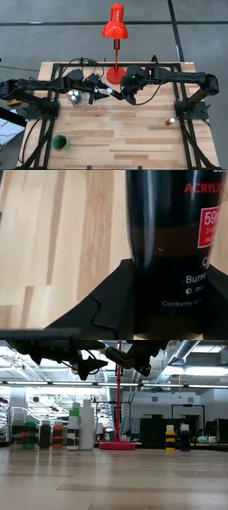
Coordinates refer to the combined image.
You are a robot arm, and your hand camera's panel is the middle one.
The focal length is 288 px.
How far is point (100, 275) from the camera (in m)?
0.38
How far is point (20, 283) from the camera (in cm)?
42.4
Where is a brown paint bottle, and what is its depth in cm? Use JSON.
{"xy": [176, 179], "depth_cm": 7.7}
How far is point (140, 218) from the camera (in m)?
0.08
